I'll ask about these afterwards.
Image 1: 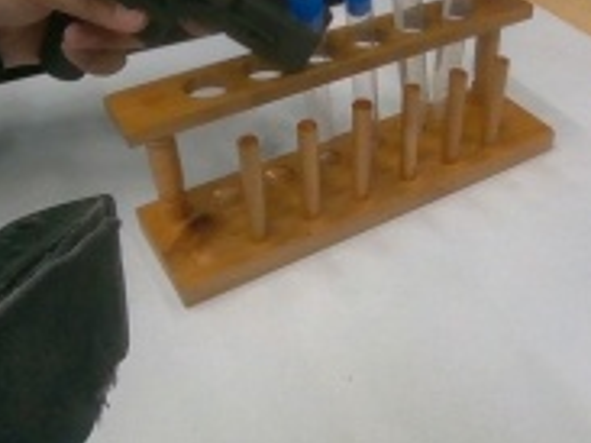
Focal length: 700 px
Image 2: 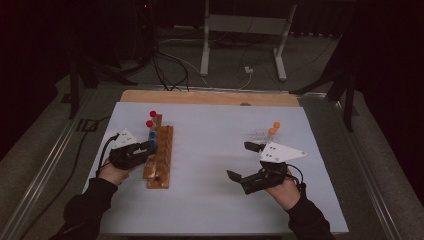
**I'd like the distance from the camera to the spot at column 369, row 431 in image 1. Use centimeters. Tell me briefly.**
28.9cm from the camera.

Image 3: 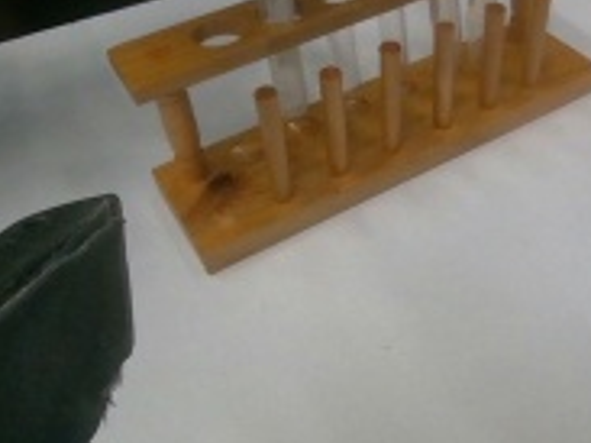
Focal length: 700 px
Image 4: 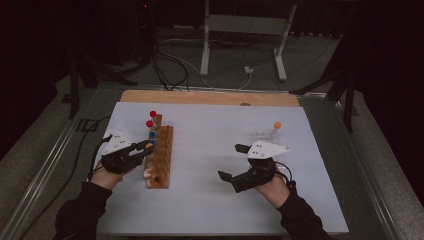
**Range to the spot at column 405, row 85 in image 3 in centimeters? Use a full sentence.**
The camera is 37.5cm from the spot at column 405, row 85 in image 3.

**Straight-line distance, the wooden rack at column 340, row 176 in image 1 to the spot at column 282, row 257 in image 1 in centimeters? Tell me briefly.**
Roughly 6.2cm.

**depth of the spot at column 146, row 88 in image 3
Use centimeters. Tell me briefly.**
It's roughly 28.8cm from the lens.

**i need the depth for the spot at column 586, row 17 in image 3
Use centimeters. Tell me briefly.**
Roughly 43.2cm.

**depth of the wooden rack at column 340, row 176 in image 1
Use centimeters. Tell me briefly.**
Around 39.1cm.

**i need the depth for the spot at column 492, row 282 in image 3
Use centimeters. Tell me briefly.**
29.7cm from the camera.

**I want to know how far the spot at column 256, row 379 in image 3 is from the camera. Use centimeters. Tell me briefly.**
Approximately 28.3cm.

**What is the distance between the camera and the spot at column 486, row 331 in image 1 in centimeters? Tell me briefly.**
Estimated at 32.1cm.

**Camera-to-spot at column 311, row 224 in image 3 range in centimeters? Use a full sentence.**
The spot at column 311, row 224 in image 3 sits about 33.4cm away.

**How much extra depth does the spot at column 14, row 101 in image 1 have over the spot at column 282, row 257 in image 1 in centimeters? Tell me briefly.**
My estimate is 14.5cm.

